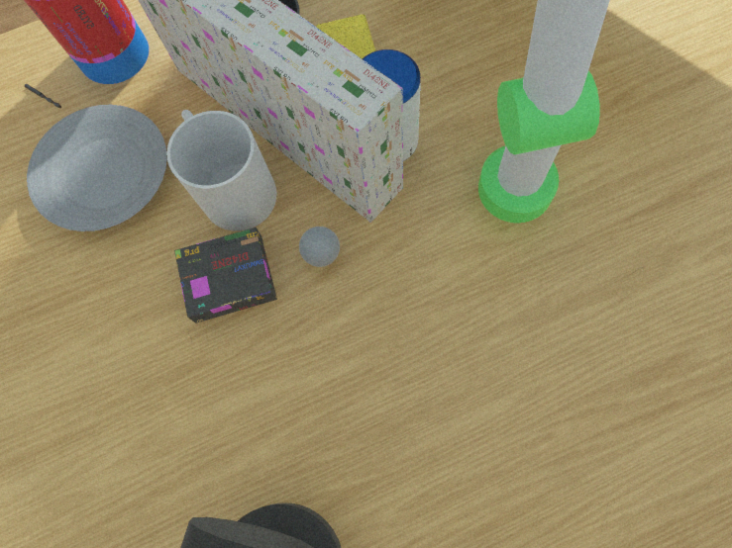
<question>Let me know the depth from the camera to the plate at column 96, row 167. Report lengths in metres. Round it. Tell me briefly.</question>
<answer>Looks like 0.70 m.</answer>
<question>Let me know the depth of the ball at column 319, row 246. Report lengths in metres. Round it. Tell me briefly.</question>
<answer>Looks like 0.61 m.</answer>
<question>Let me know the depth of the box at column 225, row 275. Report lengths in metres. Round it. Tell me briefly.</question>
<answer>Looks like 0.62 m.</answer>
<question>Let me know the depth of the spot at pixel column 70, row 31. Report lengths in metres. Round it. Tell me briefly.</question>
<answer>Looks like 0.65 m.</answer>
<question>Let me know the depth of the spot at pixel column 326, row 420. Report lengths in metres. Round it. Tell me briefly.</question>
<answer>Looks like 0.60 m.</answer>
